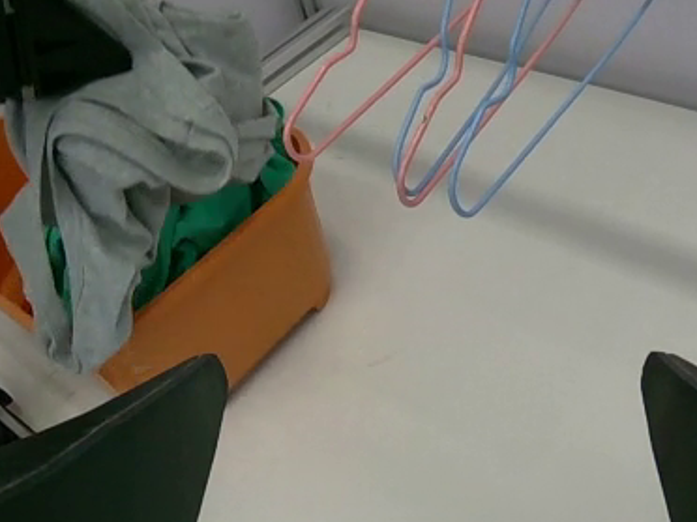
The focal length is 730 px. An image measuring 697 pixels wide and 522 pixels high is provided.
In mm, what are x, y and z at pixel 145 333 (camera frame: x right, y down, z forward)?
(-149, 55, 560)

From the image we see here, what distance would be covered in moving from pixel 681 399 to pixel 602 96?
0.834 m

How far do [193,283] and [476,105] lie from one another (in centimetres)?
49.9

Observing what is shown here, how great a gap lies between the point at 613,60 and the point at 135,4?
61.6 cm

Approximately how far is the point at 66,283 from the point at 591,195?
524 mm

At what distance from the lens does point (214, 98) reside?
50.1cm

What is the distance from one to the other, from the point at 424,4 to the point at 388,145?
259 mm

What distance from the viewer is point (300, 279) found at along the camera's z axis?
68.3 cm

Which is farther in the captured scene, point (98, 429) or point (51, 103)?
point (51, 103)

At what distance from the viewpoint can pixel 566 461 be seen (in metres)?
0.562

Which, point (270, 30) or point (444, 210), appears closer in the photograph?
point (444, 210)

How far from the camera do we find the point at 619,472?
544mm

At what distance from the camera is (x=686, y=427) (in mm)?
120

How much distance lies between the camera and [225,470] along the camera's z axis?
25.07 inches

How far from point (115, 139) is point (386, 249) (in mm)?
365

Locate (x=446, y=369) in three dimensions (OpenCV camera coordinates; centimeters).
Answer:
(9.0, 9.8, 65.3)

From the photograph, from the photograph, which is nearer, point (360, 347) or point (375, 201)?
point (360, 347)

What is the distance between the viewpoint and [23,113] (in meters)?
0.465

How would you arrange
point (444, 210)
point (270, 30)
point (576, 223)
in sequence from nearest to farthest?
point (576, 223) → point (444, 210) → point (270, 30)

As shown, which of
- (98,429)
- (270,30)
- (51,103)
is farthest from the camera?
(270,30)

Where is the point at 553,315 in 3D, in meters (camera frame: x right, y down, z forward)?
(0.192, 0.051, 0.665)

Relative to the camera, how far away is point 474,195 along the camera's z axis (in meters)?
0.809

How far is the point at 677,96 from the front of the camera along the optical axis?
85.0cm
